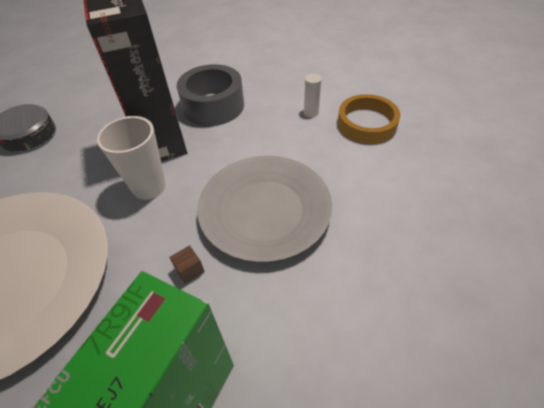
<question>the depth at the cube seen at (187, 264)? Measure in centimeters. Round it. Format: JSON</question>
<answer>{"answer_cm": 41}</answer>
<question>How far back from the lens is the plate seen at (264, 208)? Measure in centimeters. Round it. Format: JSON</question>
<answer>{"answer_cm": 48}</answer>
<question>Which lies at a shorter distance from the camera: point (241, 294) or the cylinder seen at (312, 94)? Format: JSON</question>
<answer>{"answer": "point (241, 294)"}</answer>
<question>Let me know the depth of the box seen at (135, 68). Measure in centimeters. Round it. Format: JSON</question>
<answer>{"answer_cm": 43}</answer>
